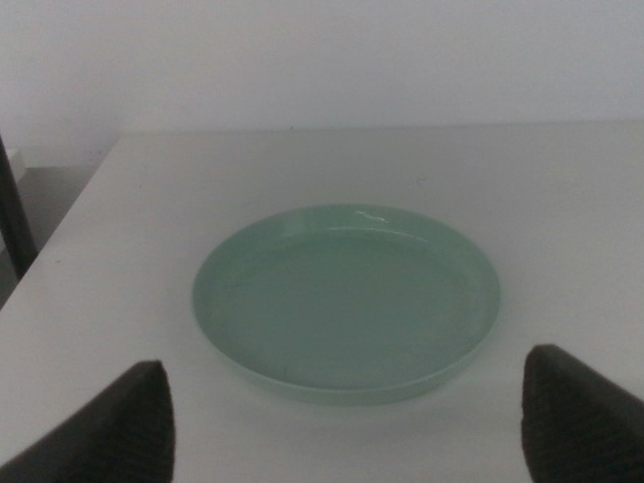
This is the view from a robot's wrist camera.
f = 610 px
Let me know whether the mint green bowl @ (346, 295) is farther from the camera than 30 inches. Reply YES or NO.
NO
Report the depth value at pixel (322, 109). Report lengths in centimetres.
About 62.5 centimetres from the camera.
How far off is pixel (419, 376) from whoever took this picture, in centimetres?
It's roughly 32.4 centimetres from the lens.
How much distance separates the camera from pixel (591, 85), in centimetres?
60.6 centimetres from the camera.
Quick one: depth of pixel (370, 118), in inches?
The camera is 24.8 inches from pixel (370, 118).
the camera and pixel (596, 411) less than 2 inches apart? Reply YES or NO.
NO
